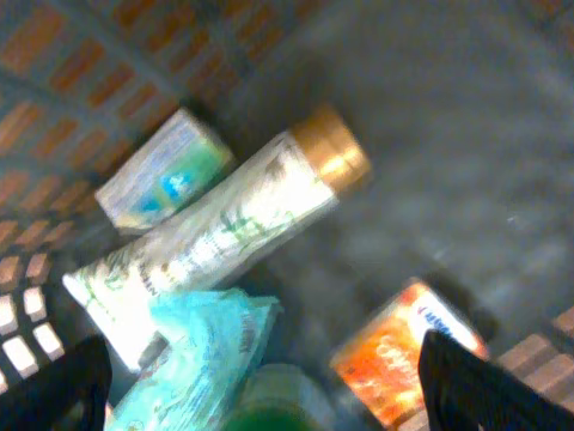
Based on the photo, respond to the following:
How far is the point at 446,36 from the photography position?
24.5 centimetres

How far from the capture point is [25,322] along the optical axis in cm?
25.2

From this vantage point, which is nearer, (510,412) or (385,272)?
(510,412)

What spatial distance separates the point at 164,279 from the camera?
24.4cm

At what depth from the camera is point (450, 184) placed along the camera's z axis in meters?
0.249

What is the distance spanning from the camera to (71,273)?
26.6cm

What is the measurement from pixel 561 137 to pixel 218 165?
20.6 centimetres

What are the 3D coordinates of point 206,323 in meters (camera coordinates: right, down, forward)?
(-0.052, 0.070, 0.248)

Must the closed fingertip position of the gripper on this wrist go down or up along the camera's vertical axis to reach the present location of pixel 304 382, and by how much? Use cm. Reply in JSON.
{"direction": "down", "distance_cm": 7.4}

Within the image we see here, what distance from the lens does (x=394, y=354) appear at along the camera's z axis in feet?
0.817

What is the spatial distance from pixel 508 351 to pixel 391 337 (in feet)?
0.220

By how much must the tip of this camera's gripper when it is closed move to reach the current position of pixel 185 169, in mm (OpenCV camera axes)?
(-54, -61, 131)

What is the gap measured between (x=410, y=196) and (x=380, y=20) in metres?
0.113

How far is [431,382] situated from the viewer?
0.293 feet

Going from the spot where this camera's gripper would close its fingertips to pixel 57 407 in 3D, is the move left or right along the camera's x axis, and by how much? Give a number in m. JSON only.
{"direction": "left", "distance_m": 0.037}

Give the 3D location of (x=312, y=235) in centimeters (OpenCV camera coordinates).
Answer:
(1.7, 1.3, 25.9)

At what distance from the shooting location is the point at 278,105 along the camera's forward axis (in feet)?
0.843

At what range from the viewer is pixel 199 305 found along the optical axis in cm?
25.1

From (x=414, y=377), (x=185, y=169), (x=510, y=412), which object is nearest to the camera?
(x=510, y=412)

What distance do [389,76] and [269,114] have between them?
80 millimetres

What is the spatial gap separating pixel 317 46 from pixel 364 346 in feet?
0.643

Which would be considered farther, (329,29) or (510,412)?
(329,29)

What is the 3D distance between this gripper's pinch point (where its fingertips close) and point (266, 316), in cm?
16.6

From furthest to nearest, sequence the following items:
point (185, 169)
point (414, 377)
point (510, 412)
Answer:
1. point (414, 377)
2. point (185, 169)
3. point (510, 412)

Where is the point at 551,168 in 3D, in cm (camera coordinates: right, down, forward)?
(16.0, -2.9, 24.0)

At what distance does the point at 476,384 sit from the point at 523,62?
0.231 m
